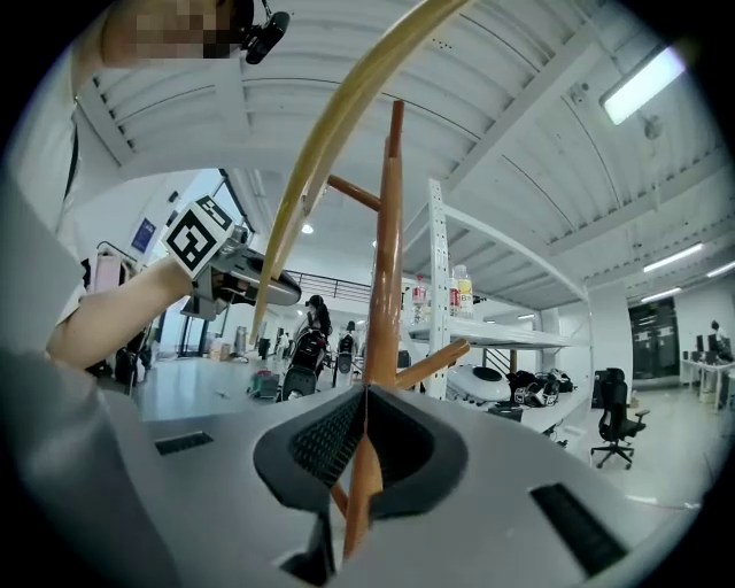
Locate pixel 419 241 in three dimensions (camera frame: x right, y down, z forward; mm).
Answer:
(248, -276, 794)

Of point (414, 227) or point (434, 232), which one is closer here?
point (434, 232)

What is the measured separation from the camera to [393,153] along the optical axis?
23.0 cm

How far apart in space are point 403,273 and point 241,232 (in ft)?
3.326

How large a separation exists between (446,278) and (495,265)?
67.0 centimetres

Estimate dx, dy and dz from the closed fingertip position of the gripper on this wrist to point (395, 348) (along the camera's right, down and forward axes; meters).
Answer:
(0.032, -0.008, 0.048)

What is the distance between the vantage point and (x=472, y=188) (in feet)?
4.514

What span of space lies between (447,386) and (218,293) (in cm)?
121.8

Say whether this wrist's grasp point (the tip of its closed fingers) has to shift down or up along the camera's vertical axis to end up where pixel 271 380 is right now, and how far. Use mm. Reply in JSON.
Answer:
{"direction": "down", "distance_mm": 1270}

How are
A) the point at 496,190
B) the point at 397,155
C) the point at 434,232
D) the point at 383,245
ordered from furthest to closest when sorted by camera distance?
the point at 496,190, the point at 434,232, the point at 397,155, the point at 383,245

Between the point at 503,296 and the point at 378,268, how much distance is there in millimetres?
1660

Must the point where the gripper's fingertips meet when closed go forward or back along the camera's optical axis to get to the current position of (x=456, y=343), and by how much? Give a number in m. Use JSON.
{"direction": "forward", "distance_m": 0.053}

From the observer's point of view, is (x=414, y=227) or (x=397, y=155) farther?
(x=414, y=227)

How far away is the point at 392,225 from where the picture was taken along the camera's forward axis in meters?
0.191

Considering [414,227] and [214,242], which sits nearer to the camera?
[214,242]

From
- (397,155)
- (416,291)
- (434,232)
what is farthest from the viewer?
(416,291)

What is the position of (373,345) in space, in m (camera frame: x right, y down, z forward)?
(0.005, 0.041, 0.154)

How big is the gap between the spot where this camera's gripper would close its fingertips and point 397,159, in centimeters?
30.8

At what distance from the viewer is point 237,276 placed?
188 mm

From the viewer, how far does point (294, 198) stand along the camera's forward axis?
82mm

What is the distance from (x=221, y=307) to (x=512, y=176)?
213.1 cm

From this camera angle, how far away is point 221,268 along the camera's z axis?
168 millimetres

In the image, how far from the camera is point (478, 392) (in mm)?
785

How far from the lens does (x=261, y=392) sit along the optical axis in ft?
7.725

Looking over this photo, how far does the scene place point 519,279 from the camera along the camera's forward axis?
0.974 meters

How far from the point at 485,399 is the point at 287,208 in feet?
3.621

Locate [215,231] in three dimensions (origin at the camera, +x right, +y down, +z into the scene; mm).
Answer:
(-176, -79, 156)
